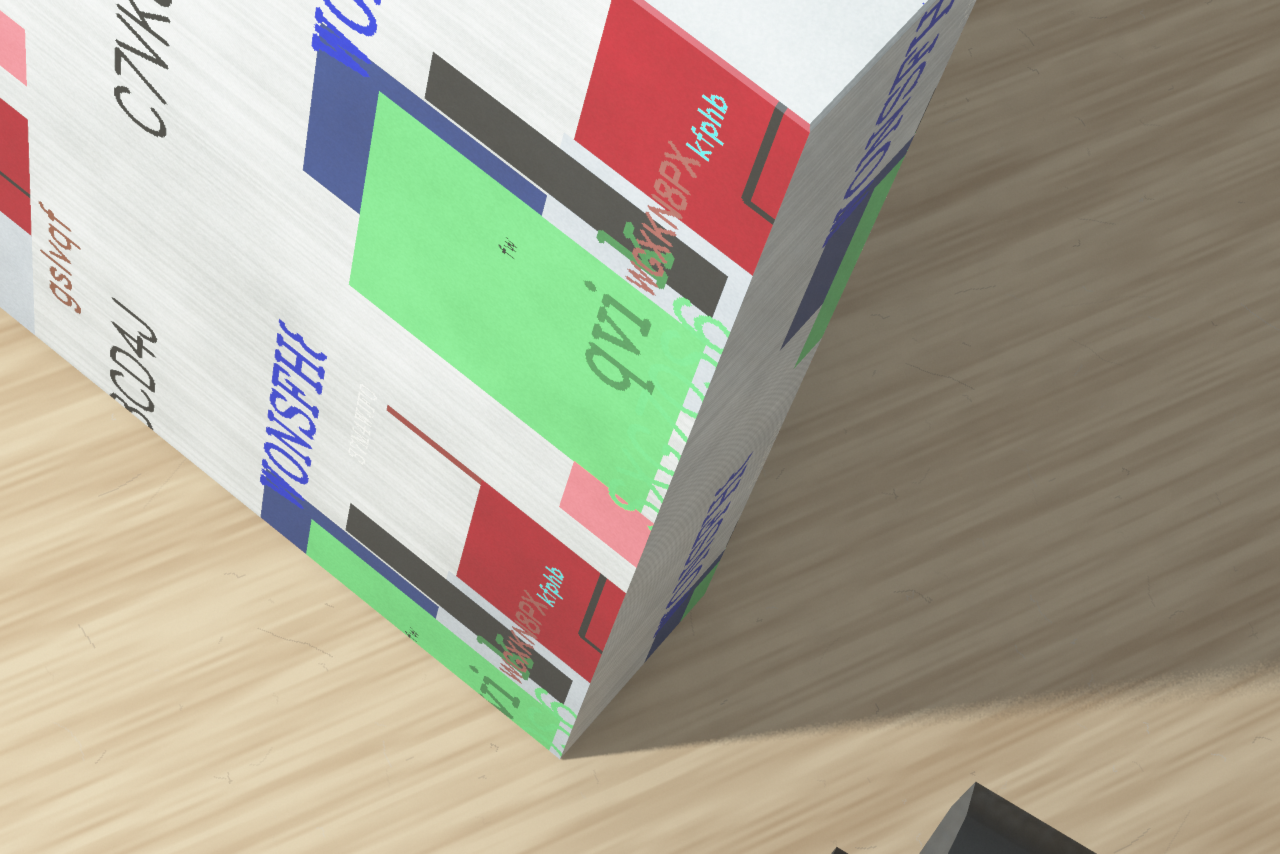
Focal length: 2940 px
### In this image, which is closer: pixel column 527, row 581 or pixel column 789, row 262?
I'd say pixel column 789, row 262.

### Which would the camera see as farther away: pixel column 675, row 33 or pixel column 78, row 141?
Pixel column 78, row 141 is further.

### What distance is there between pixel column 78, row 141 and pixel column 789, row 262?
I get 187mm.

